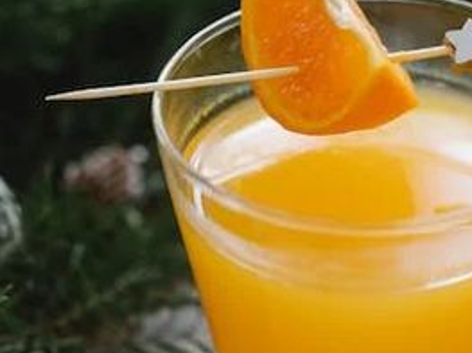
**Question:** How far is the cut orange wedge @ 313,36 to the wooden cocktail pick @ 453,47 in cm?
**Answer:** 3

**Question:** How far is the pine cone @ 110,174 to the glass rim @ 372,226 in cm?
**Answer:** 15

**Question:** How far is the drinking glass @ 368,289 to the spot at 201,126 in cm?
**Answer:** 7

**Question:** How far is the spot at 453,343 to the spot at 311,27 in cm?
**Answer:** 7

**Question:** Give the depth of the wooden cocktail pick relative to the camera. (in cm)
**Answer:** 51

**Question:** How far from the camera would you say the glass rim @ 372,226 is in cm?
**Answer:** 48

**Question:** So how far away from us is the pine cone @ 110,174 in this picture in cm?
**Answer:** 61

